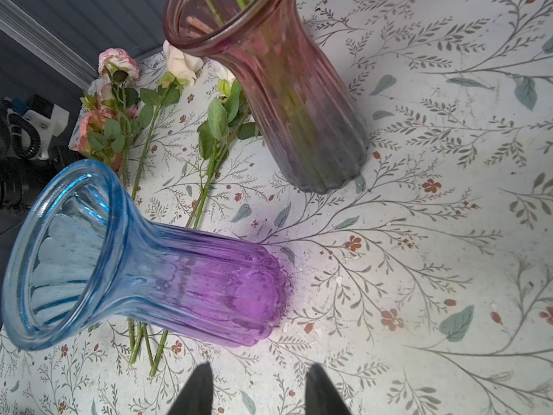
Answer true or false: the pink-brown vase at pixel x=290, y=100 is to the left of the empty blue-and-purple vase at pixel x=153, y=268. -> false
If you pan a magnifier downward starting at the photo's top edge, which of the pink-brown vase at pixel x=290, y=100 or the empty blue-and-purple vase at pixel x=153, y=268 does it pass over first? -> the pink-brown vase
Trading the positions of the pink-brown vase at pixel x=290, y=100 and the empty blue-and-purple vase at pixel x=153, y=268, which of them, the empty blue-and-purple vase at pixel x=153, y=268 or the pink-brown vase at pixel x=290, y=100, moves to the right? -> the empty blue-and-purple vase
